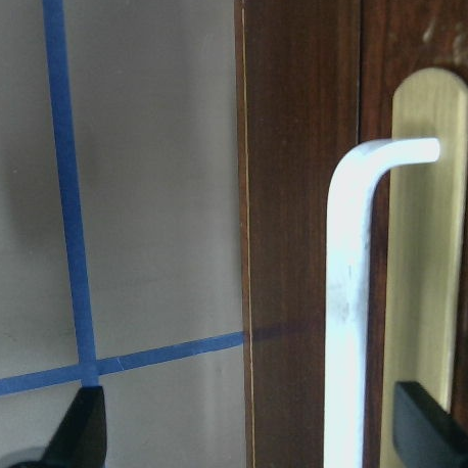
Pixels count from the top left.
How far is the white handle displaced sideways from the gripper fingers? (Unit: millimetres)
32 mm right.

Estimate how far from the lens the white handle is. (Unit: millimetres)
138 mm.

